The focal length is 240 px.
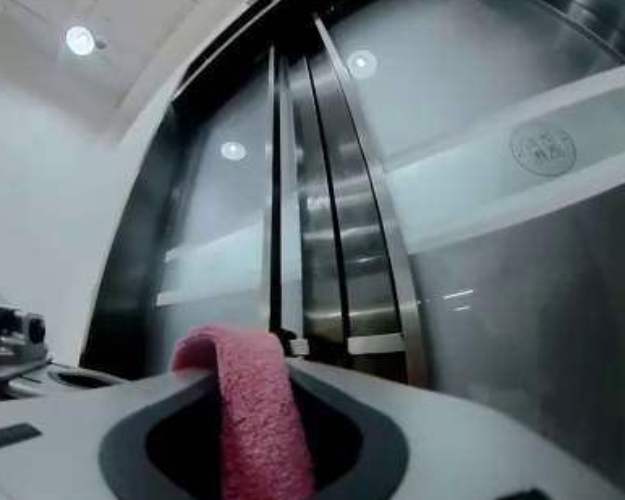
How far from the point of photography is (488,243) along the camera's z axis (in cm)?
37.5

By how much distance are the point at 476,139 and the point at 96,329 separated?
4.217ft

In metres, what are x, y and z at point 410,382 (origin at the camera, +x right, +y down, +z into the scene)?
(0.126, 0.164, 0.286)

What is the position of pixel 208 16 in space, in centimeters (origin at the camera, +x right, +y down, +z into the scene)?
(-139.0, -348.8, 249.1)

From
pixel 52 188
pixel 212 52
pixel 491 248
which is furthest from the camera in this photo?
pixel 52 188

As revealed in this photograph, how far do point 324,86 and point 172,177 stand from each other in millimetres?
951

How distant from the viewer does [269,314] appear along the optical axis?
0.436 metres

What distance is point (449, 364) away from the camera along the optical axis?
35.0cm

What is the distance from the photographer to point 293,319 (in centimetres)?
50.4

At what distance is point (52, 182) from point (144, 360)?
13.502 ft

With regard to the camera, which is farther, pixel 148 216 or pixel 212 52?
pixel 212 52

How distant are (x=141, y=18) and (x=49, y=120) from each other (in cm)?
248.4

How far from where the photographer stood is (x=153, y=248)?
0.987 m

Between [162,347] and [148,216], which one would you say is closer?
[162,347]

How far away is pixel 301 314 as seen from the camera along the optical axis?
49.8cm

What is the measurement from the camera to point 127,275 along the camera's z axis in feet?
2.789

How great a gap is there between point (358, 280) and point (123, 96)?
19.611ft

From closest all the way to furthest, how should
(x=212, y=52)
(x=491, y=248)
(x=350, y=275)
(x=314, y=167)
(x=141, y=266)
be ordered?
(x=491, y=248)
(x=350, y=275)
(x=314, y=167)
(x=141, y=266)
(x=212, y=52)

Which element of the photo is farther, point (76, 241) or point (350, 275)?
point (76, 241)

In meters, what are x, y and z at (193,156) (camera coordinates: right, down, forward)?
(-0.643, -0.520, 1.172)

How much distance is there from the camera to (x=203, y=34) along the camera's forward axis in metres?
2.594

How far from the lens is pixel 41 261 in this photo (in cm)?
219.1

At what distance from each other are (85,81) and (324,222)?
20.196 ft
